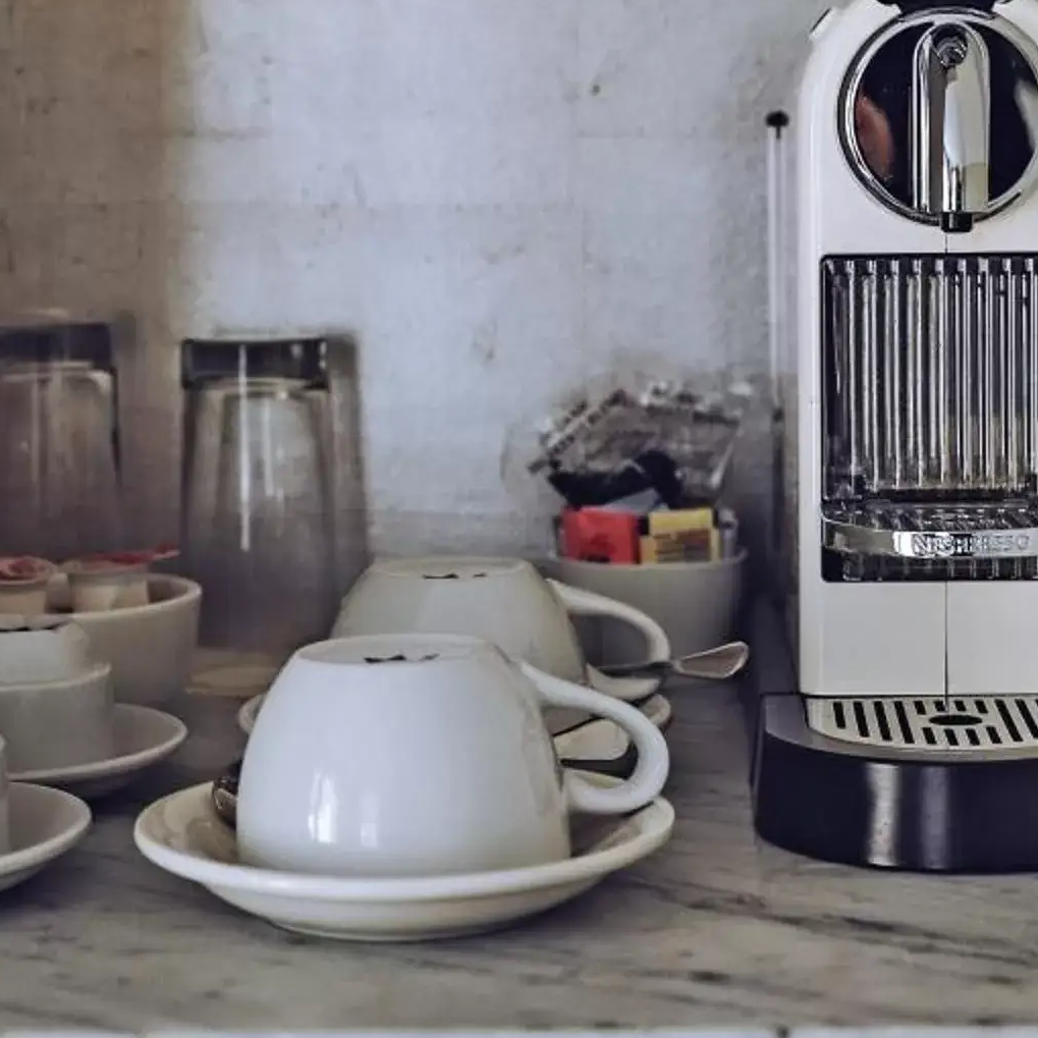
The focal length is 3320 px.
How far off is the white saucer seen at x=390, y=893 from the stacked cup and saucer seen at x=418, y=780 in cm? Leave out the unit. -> 3.5
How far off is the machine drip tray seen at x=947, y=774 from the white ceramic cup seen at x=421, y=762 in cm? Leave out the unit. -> 17.5
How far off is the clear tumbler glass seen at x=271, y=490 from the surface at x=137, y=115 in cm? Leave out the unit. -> 17.3
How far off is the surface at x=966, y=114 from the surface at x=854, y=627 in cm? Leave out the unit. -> 17.9
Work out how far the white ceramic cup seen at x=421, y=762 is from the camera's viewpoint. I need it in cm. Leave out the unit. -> 95.9
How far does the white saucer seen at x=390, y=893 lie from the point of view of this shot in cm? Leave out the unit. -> 94.3
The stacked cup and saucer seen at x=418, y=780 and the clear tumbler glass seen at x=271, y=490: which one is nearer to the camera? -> stacked cup and saucer
